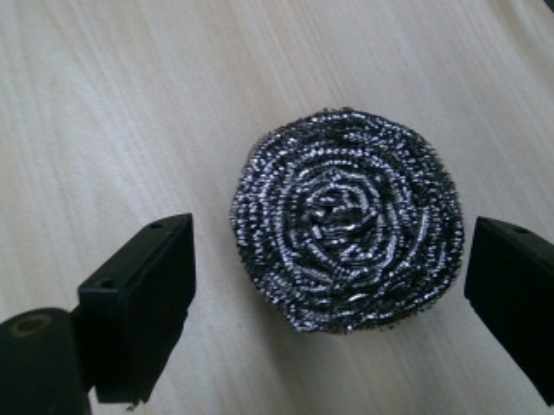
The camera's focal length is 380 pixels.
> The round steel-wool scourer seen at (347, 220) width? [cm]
5.5 cm
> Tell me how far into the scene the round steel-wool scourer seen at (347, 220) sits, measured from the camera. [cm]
9.0 cm
